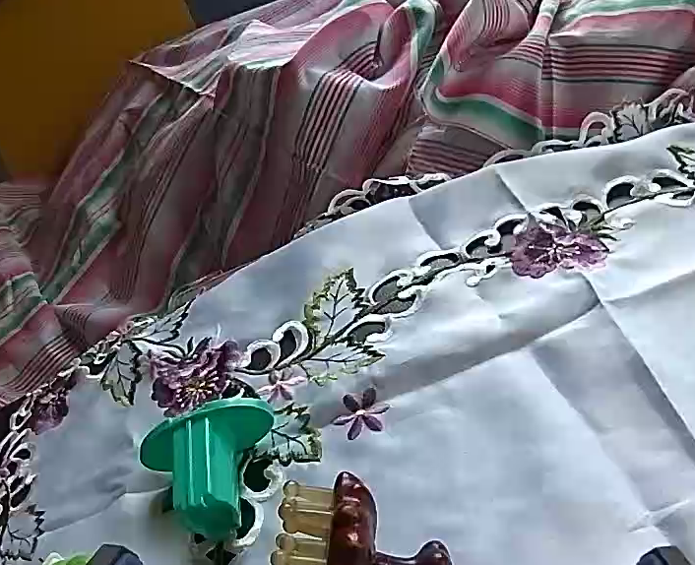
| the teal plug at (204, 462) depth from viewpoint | 26.9 cm |
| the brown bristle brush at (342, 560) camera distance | 18.3 cm |
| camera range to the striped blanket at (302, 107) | 49.4 cm |
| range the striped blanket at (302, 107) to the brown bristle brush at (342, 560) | 39.3 cm |
